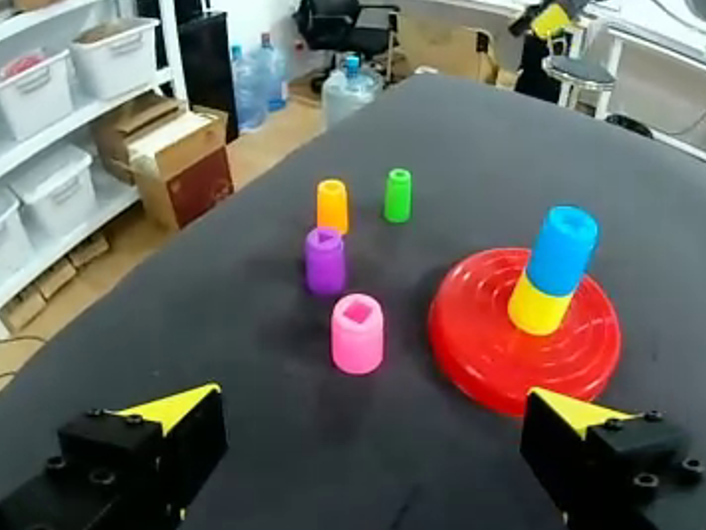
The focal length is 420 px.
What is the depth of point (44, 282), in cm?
116.3
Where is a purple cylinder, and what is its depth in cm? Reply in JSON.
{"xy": [326, 245], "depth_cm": 35.4}
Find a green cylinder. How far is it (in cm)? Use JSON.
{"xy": [401, 179], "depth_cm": 44.0}
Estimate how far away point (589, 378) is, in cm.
28.9
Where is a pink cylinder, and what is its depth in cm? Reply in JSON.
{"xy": [355, 314], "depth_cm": 30.6}
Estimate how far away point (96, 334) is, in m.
0.317
